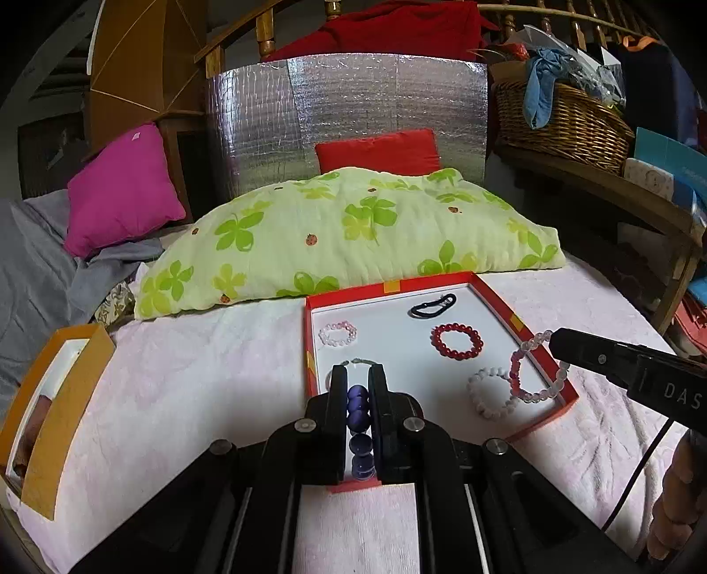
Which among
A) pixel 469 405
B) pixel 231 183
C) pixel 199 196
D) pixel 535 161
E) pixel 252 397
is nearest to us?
pixel 469 405

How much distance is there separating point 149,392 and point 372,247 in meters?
0.398

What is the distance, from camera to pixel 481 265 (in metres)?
0.443

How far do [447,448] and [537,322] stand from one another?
1.226 feet

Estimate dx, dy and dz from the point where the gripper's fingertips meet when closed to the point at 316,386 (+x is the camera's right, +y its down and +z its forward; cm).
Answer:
(-3.8, 5.2, 14.3)

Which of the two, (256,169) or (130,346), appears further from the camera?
(256,169)

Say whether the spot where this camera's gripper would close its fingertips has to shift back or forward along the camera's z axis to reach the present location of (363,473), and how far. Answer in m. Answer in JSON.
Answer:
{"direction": "back", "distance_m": 0.032}

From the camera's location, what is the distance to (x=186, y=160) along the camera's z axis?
686 mm

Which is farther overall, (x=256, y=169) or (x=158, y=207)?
(x=256, y=169)

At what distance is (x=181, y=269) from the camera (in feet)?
1.379

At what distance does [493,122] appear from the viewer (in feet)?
2.385

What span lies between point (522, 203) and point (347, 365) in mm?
1080

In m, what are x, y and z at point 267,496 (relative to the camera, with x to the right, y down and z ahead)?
(-0.021, 0.047, 0.051)

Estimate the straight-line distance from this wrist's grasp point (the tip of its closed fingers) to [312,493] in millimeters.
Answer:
145

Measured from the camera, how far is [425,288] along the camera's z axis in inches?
16.01

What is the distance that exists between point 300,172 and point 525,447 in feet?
3.214

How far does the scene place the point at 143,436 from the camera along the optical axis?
21.7 cm

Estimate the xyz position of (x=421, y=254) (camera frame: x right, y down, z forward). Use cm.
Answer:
(11.1, -7.9, 42.4)

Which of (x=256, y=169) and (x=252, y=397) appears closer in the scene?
(x=252, y=397)

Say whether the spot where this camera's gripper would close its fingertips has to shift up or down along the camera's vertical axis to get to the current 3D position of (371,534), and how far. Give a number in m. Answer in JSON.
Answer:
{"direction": "down", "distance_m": 0.149}

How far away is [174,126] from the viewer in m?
0.580

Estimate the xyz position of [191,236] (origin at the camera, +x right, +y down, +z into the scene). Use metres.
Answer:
(-0.324, -0.133, 0.462)

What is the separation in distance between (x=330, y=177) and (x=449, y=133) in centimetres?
55.0

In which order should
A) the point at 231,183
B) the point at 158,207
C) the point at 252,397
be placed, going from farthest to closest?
1. the point at 231,183
2. the point at 158,207
3. the point at 252,397

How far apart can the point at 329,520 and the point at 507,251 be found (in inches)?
19.20

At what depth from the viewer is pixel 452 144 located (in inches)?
31.80

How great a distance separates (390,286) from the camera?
15.62 inches
